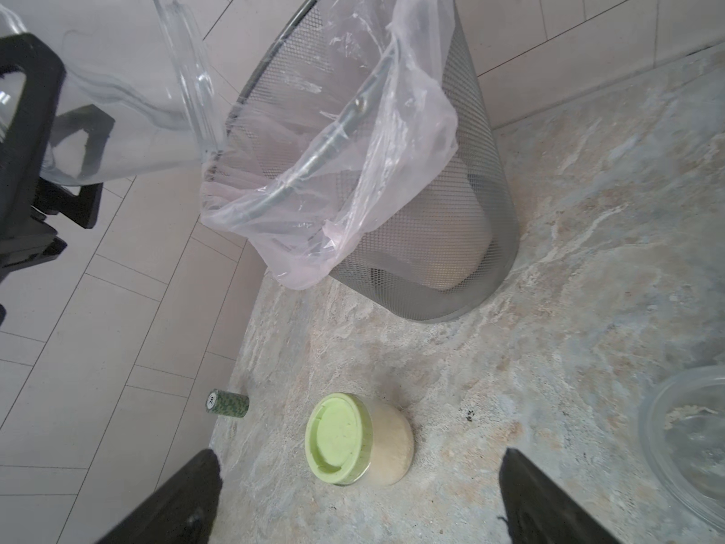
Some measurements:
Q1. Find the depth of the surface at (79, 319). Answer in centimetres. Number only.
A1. 53.1

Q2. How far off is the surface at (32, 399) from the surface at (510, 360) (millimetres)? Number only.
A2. 728

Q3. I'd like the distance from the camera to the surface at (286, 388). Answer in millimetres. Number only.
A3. 528

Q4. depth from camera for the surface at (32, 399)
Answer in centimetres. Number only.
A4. 47.6

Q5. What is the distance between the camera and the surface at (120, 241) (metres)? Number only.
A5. 0.588

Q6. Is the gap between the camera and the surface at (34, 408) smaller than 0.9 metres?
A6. yep

